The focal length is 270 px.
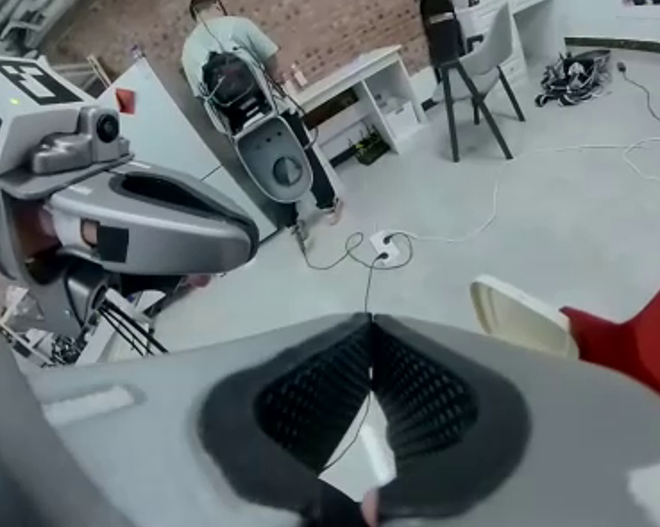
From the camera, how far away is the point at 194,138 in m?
1.514

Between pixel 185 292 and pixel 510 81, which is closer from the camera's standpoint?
pixel 510 81

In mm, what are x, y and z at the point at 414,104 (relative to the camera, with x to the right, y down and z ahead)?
(620, -1172, 1707)

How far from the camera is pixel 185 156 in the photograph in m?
1.571

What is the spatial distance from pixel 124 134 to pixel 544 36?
11.460ft

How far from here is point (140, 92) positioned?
4.179 ft

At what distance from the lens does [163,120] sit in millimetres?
1407

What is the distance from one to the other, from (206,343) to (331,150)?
1743 millimetres

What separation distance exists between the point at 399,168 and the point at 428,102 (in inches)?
38.92

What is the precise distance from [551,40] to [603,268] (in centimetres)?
231.8

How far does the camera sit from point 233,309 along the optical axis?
1.788 m

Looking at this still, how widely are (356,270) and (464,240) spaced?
551mm

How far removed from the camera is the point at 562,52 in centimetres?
135.5

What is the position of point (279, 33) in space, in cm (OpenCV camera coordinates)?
(-46.0, -173.1, 159.6)

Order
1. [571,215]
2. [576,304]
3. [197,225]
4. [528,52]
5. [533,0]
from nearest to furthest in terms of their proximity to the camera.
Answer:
[197,225] < [576,304] < [571,215] < [533,0] < [528,52]

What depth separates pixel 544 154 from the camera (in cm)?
107.2

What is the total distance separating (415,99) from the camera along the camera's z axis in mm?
1644

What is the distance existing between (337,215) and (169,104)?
129.5cm

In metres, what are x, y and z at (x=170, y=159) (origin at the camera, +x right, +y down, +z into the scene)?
(-1.051, -0.606, 1.565)

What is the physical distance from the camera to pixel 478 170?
51.41 inches

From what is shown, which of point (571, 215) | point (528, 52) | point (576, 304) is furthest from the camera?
point (528, 52)

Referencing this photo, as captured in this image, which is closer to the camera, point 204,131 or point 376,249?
point 376,249
